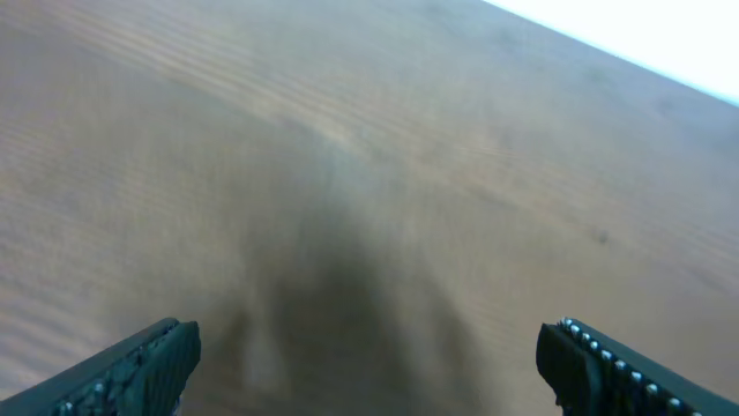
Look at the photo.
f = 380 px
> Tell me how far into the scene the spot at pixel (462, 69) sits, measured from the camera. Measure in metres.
Somewhere near 0.348 metres.
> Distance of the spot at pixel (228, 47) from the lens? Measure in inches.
Somewhere near 10.7 inches.
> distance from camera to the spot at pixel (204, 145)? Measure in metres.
0.214 metres.
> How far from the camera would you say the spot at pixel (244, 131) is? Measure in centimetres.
About 22.9 centimetres.
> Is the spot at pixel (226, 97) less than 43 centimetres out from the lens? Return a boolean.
true
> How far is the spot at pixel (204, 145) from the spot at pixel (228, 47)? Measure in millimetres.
About 99 millimetres apart.
